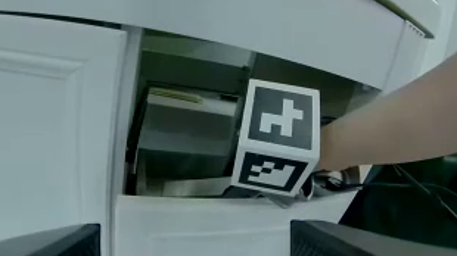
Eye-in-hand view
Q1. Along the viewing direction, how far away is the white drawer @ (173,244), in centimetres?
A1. 20.5 cm

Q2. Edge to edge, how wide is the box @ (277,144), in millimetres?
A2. 60 mm

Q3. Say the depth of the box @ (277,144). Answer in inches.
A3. 6.1 in

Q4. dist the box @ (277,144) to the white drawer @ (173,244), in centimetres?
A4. 14.8 cm

